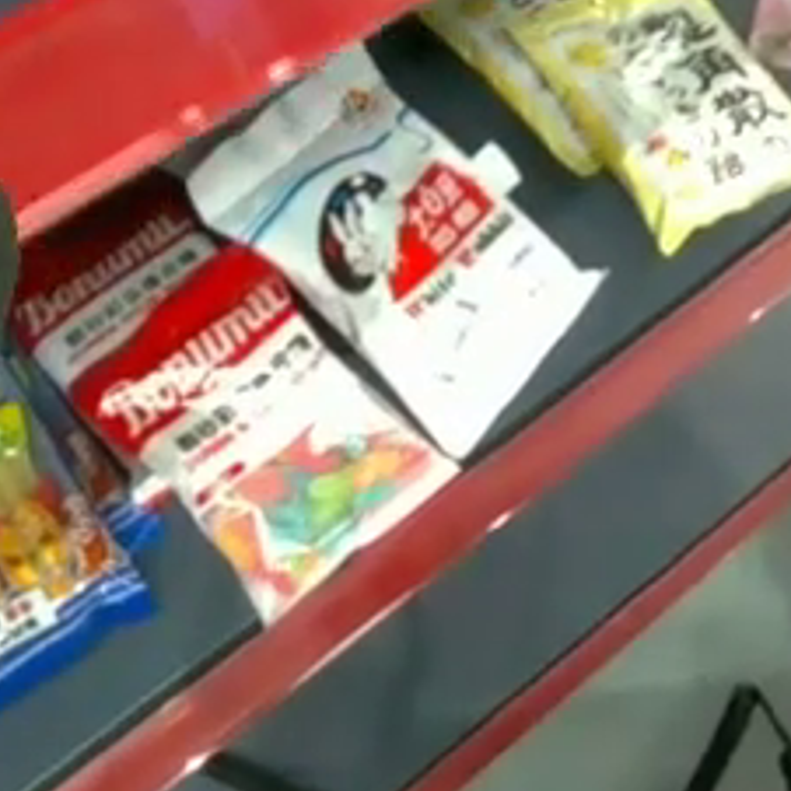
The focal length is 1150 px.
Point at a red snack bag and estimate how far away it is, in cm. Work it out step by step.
Pixel: (246, 418)
Endpoints: (152, 308), (361, 545)
Span in the image = √((361 − 152)² + (545 − 308)²) = 316 px
Actual span ≈ 16.8 cm
Distance = focal length × actual span / span in the image = 1150 × 16.8 / 316 = 61.1 cm
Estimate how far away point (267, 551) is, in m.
0.580
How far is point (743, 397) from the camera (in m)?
1.048
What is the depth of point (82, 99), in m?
0.231
